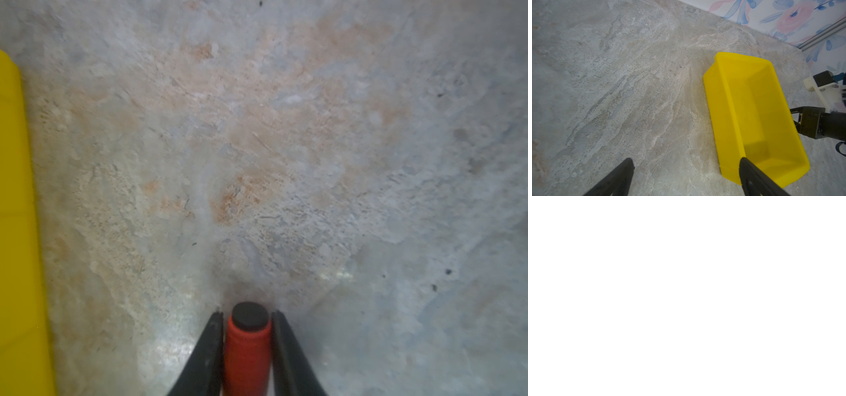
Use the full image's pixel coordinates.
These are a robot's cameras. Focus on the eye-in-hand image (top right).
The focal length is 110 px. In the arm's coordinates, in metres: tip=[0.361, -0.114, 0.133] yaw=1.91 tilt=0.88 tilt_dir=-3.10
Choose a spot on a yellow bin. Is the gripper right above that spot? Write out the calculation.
Yellow bin: pixel (722, 105)
Where the gripper would land: (663, 154)
Offset right in the image: about 0.095 m
Offset up in the image: about 0.079 m
Image right, in the arm's axes = (cos(yaw), sin(yaw)) = (cos(1.91), sin(1.91)) = (-0.333, 0.943)
Image up, in the arm's axes = (-sin(yaw), cos(yaw)) = (-0.943, -0.333)
Move = offset right * image right + offset up * image up = 0.095 * (-0.333, 0.943) + 0.079 * (-0.943, -0.333) = (-0.106, 0.063) m
New position = tip + move = (0.361, -0.114) + (-0.106, 0.063) = (0.255, -0.051) m
Distance to move = sqrt((-0.106)^2 + 0.063^2) = 0.123 m
Lined up (within 0.02 m)? 0.123 >= 0.02, so no
